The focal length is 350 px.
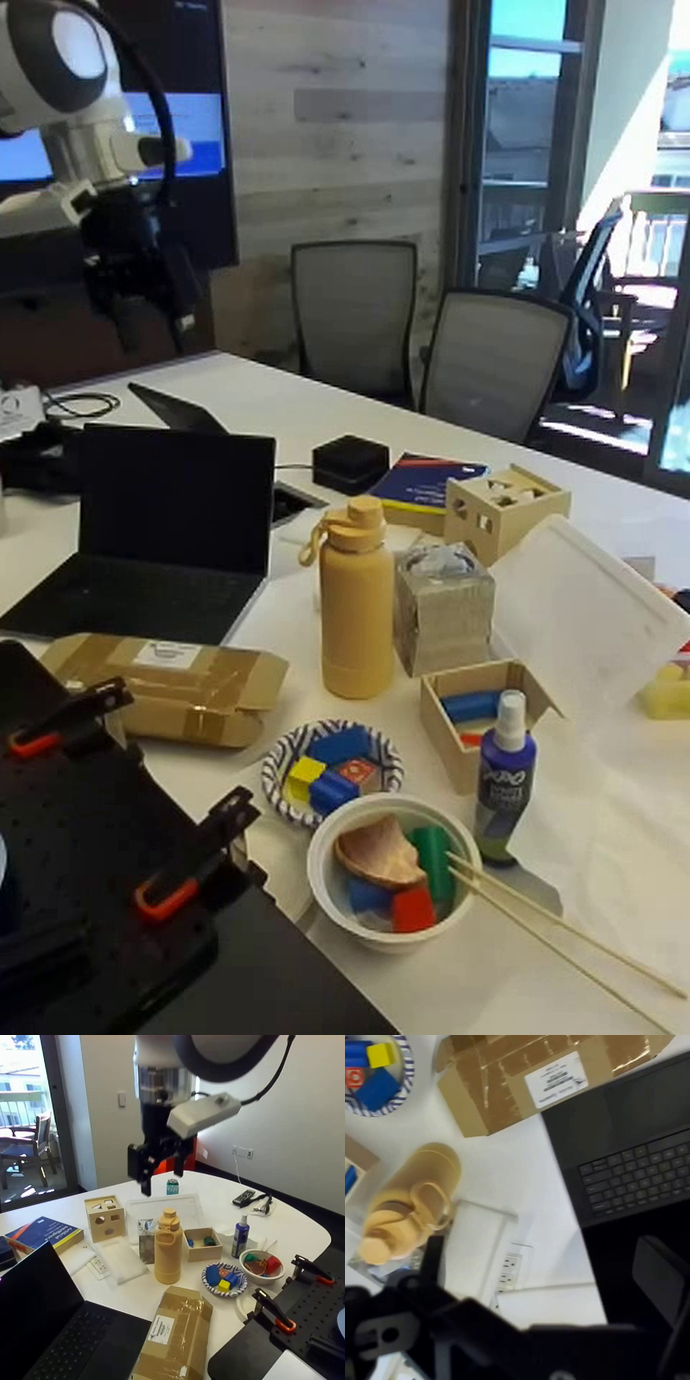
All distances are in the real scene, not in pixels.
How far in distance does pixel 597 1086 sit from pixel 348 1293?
19.92 inches

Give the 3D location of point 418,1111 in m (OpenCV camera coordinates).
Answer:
(-0.162, -0.159, 0.562)

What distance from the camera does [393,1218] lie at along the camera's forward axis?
38.7 cm

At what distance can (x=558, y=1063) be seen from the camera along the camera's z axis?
488 mm

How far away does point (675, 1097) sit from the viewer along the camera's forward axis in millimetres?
541

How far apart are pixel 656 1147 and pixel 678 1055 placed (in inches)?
5.15

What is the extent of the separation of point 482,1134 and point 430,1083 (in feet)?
0.392

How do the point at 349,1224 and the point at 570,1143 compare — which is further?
the point at 349,1224

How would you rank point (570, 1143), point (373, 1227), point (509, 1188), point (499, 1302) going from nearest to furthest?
point (373, 1227)
point (570, 1143)
point (509, 1188)
point (499, 1302)

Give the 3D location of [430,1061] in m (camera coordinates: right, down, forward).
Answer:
(-0.133, -0.224, 0.529)

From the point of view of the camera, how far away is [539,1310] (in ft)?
2.421

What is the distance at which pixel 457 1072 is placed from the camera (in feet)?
1.609

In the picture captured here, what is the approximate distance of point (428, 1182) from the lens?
1.377 ft

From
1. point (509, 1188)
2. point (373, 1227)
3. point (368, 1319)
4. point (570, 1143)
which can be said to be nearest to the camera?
point (368, 1319)

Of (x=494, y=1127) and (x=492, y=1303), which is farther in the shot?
(x=492, y=1303)

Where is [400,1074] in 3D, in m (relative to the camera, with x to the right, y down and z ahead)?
(-0.181, -0.204, 0.523)

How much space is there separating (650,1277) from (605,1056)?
0.406 m

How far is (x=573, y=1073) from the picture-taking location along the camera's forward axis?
0.494 meters

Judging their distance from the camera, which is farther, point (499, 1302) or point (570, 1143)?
point (499, 1302)

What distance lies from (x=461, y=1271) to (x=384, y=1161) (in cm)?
25.2

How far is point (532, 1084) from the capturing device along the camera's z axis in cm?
50.0

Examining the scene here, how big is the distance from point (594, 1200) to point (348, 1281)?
20.12 inches

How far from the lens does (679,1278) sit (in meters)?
0.134
